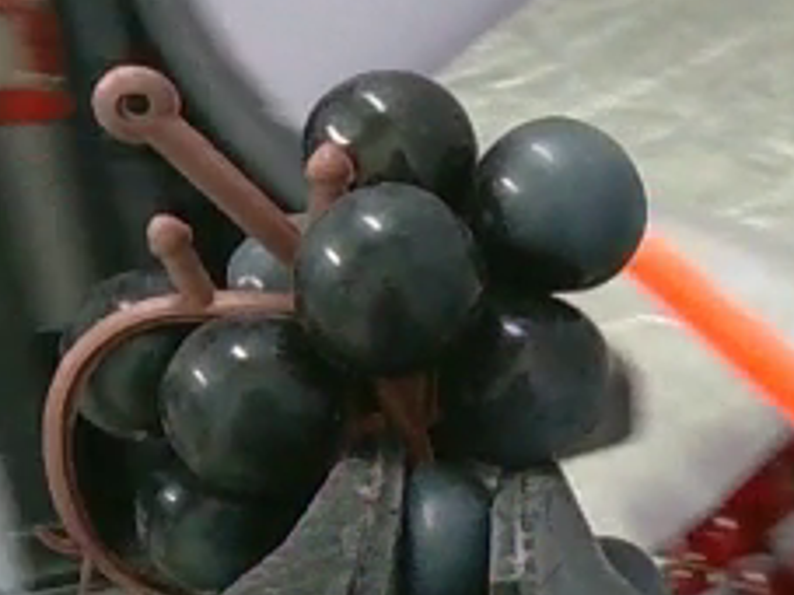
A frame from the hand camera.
Operator: Depth to the dark round fruit at 561,208, please.
[1] 6.2 centimetres [2] 13.4 centimetres
Robot: [2]
Operator: Edge to edge, how wide is the dark round fruit at 561,208?
Robot: 1.7 centimetres.
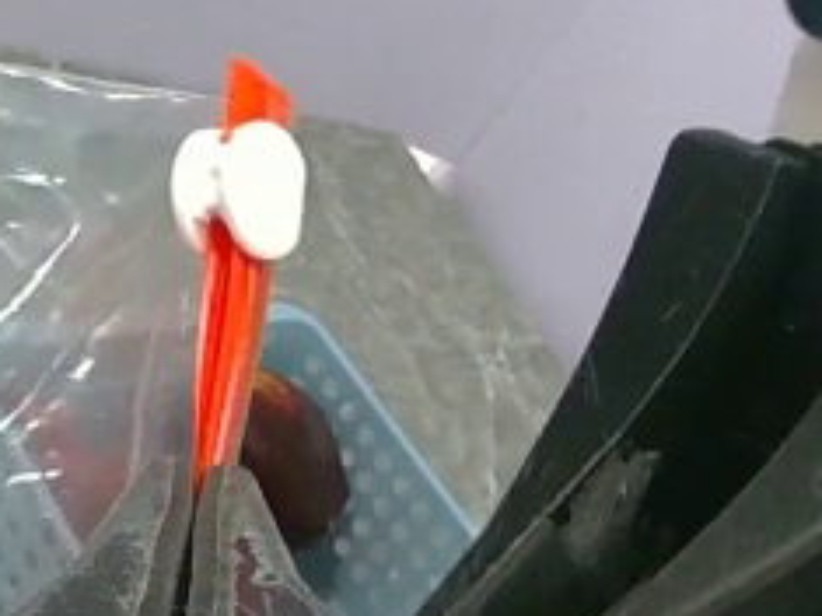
Operator: Depth to the white slider, please.
[1] 15.3 centimetres [2] 10.9 centimetres
Robot: [1]
Operator: Edge to edge, how wide is the white slider?
Robot: 1.5 centimetres.
